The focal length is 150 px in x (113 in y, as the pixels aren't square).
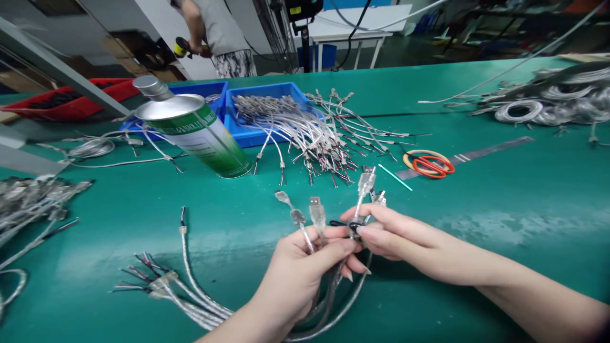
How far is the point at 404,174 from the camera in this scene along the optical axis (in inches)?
12.86

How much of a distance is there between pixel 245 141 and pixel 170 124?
0.189 metres

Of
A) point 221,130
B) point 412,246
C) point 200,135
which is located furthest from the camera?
point 221,130

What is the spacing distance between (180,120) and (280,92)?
49.9cm

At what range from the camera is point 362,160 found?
356 millimetres

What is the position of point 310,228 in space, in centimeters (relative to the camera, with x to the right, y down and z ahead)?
(0.3, 8.6, 17.6)

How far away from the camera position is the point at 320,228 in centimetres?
16.8

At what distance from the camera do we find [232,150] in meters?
0.278

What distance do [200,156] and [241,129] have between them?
0.228 meters

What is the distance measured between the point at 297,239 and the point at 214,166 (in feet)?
0.769

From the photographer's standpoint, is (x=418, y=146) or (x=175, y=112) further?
(x=418, y=146)

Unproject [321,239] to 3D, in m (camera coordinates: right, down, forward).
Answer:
(0.015, 0.098, 0.168)

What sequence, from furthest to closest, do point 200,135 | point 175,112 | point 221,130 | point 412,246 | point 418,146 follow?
point 418,146 → point 221,130 → point 200,135 → point 175,112 → point 412,246

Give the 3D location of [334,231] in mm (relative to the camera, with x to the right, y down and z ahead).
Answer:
(30, 87, 169)

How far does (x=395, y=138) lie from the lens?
400 mm

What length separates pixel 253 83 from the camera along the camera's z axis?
3.283ft

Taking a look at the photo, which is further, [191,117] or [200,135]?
[200,135]

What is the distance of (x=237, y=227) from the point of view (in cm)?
25.9

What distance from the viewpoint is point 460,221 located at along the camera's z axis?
0.836 feet

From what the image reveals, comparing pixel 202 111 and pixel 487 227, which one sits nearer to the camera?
pixel 202 111

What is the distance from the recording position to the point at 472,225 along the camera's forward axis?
25.2 centimetres

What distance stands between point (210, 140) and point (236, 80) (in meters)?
1.188

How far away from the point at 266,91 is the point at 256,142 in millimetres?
363
